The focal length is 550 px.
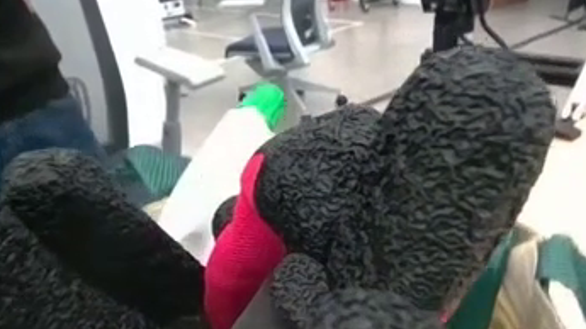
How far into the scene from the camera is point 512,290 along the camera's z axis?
0.150m

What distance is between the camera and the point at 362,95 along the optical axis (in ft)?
11.238

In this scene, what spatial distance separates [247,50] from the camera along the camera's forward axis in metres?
3.042

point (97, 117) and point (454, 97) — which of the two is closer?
point (454, 97)

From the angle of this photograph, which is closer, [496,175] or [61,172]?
[496,175]

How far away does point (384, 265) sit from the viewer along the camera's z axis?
0.232ft

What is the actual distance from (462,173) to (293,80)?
3.249m

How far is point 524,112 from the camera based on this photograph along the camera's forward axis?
0.229ft

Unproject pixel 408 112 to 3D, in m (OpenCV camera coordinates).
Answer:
(0.015, -0.007, 0.075)

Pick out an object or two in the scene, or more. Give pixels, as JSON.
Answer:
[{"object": "gloves", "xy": [221, 255]}]

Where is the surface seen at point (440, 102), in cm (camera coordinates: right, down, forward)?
(1.9, -0.8, 7.2)

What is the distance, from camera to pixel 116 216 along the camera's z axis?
0.100 meters

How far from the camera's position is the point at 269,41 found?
2.990 meters

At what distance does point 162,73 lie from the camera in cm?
119.7

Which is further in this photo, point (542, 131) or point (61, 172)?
point (61, 172)

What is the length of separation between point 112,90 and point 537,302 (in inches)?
54.57
